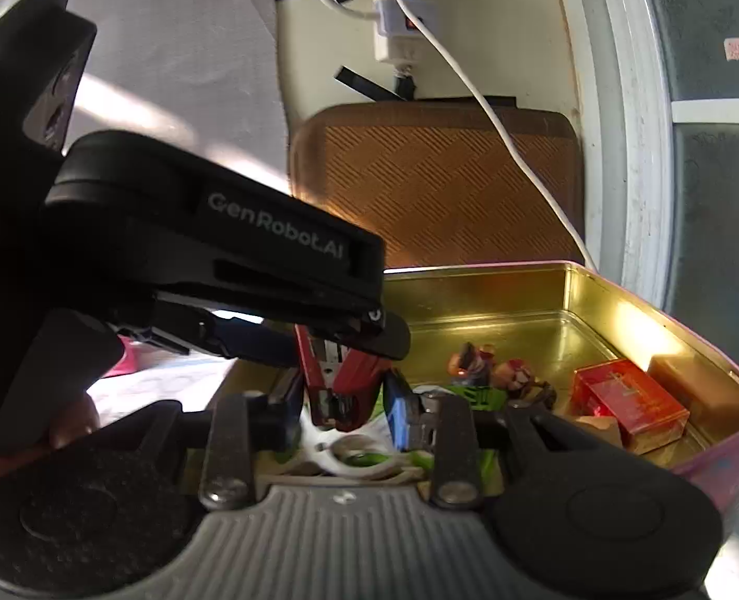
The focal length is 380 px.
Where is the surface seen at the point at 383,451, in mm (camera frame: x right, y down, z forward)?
(8, 77, 189)

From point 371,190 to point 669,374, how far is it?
343 mm

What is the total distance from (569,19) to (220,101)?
1.566ft

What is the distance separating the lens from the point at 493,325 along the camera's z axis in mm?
408

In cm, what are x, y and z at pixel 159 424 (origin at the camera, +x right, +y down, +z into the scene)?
(-4.5, 2.8, 7.3)

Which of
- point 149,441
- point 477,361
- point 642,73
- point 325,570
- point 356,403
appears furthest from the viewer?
point 642,73

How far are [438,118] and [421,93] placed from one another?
43mm

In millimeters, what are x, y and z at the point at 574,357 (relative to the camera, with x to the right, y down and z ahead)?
(192, 54, 327)

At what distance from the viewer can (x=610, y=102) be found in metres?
0.386

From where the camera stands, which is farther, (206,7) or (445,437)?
(206,7)

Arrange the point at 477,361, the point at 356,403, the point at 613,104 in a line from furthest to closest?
the point at 613,104 > the point at 477,361 > the point at 356,403

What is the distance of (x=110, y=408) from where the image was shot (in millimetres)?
284

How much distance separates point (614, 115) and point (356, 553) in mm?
544

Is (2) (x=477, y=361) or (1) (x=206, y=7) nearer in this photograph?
(2) (x=477, y=361)

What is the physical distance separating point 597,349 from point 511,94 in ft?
1.049

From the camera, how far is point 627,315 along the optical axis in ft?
0.949

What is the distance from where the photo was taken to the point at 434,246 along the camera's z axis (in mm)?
449

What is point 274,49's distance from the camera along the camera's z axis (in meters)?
0.370

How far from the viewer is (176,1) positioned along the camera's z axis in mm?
331

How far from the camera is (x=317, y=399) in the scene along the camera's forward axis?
0.424 ft

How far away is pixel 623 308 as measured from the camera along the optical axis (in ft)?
0.964

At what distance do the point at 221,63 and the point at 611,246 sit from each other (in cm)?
54.3

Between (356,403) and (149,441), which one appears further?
(356,403)
